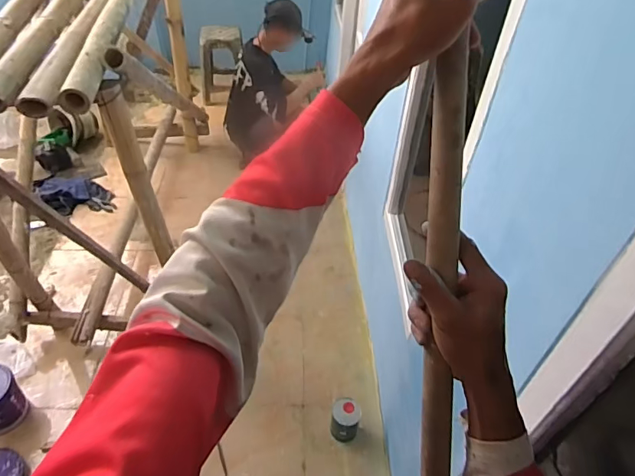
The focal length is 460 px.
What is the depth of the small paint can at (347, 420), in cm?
160.1
